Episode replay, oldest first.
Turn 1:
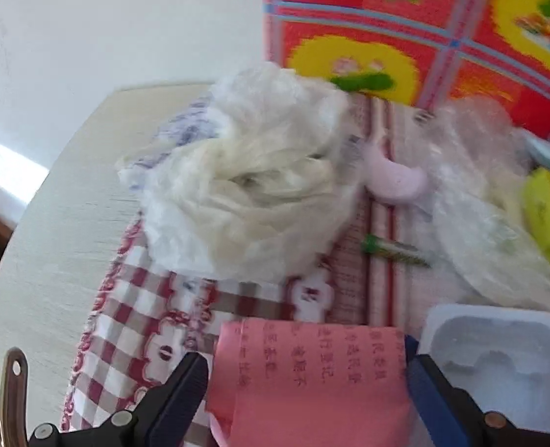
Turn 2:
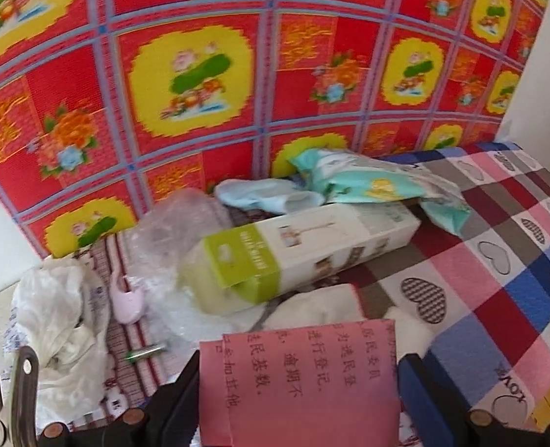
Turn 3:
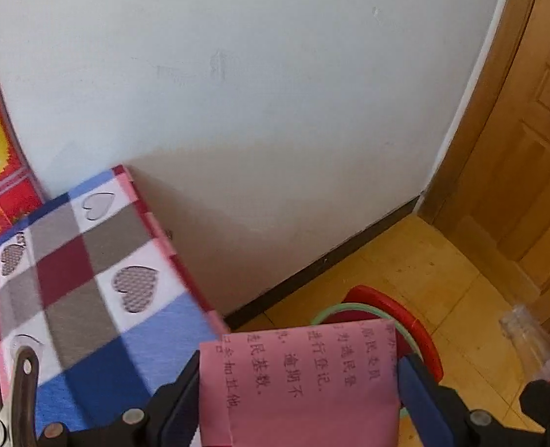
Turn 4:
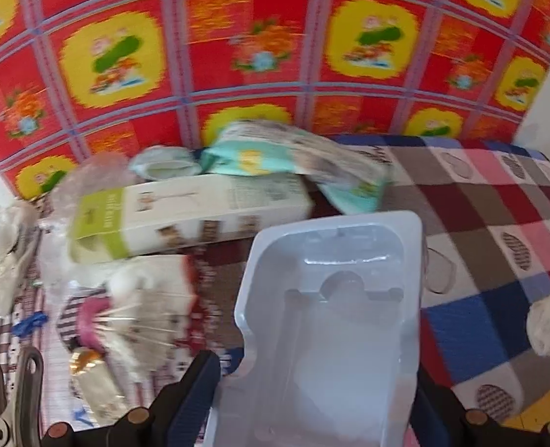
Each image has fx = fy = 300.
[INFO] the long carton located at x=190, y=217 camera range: 0.252 m
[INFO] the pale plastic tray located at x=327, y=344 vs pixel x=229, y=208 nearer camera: the pale plastic tray located at x=327, y=344
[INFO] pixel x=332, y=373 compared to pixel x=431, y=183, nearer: pixel x=332, y=373
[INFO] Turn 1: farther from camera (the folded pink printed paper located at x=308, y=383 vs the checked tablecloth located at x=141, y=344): the checked tablecloth
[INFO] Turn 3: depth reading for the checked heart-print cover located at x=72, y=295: 0.258 m
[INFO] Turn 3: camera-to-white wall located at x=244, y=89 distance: 0.495 m
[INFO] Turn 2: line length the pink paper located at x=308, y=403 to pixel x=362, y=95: 0.371 m
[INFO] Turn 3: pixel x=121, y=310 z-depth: 0.250 m
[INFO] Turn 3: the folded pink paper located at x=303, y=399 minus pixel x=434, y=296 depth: -1.077 m
